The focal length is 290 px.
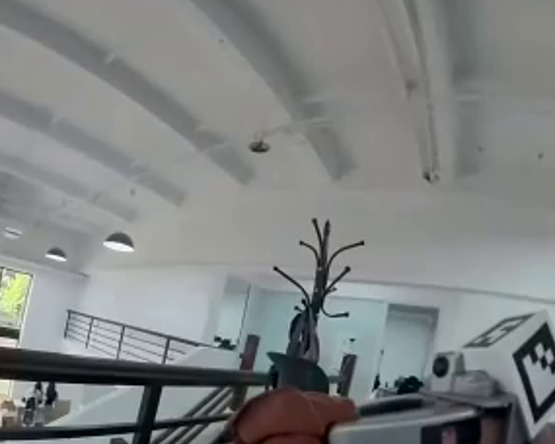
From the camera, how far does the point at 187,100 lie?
3.619m

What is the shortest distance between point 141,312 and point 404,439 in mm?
5985

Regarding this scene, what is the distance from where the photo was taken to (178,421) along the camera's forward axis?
0.925 m

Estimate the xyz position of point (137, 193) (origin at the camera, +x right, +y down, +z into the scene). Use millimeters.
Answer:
(-2591, -658, 5348)

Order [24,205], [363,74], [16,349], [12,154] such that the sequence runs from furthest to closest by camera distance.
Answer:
[24,205] → [12,154] → [363,74] → [16,349]

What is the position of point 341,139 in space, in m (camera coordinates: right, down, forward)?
(0.807, -1.019, 3.981)

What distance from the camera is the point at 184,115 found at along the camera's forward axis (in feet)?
12.759

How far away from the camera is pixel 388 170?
14.132 ft

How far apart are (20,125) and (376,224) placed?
5049 mm

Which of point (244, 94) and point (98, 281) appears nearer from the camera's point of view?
point (244, 94)

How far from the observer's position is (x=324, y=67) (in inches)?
119.07

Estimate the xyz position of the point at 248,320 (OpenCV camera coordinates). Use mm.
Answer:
(-497, 1892, 5636)

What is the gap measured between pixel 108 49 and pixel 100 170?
2436mm

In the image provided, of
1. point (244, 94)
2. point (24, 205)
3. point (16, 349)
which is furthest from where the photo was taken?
point (24, 205)

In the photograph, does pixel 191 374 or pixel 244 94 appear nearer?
pixel 191 374

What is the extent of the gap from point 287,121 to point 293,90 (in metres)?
0.543

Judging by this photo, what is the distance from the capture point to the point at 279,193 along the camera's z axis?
198.22 inches

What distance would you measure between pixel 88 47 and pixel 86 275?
5.628m

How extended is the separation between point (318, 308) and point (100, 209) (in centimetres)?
571.7

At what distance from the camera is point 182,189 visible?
17.895 feet

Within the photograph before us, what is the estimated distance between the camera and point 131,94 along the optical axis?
324.1cm

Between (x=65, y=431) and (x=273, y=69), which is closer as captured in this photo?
(x=65, y=431)

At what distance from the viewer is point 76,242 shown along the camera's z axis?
6178 mm
